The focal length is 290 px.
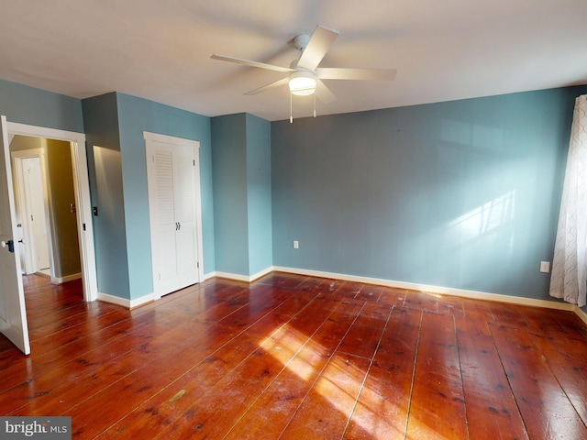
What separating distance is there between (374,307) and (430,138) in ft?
7.29

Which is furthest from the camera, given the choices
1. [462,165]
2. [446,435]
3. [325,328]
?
[462,165]

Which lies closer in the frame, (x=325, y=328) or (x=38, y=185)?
(x=325, y=328)

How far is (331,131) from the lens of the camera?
13.8 ft

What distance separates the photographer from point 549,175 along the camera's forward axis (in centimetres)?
319

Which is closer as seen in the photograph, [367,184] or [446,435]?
[446,435]

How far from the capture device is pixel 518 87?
308 cm

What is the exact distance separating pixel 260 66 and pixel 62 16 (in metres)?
1.21

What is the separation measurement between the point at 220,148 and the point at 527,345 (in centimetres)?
421

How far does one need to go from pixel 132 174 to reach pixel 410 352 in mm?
3375

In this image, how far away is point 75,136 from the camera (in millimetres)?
3305

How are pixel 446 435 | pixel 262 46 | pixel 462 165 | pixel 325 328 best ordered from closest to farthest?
pixel 446 435, pixel 262 46, pixel 325 328, pixel 462 165

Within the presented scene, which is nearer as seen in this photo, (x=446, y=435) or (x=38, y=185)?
(x=446, y=435)

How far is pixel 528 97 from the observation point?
3.20 metres

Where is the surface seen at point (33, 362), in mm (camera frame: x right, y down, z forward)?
(-2063, 1132, 2295)

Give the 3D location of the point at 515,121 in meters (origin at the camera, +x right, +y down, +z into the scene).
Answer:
(2.50, -1.11, 3.27)

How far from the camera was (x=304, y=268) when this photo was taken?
4.63 m

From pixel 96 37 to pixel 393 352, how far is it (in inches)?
129

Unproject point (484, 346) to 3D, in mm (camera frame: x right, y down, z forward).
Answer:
(1688, 1113, 2553)

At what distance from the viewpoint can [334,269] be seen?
442 cm

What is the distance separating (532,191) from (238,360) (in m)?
3.60

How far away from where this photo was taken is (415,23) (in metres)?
1.86

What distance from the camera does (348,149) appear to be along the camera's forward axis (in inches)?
163
